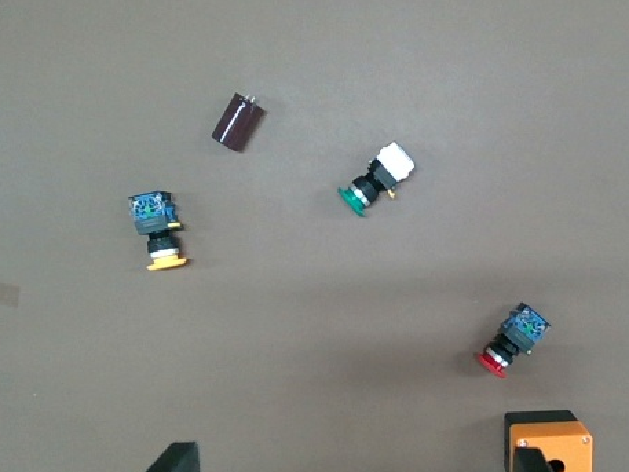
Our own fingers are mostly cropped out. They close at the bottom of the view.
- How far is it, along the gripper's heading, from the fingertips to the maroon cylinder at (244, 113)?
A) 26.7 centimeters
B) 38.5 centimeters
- B
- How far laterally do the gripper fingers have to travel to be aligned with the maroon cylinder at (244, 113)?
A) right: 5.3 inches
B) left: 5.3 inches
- B
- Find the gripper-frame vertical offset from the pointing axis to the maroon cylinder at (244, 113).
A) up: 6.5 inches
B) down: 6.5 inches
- A
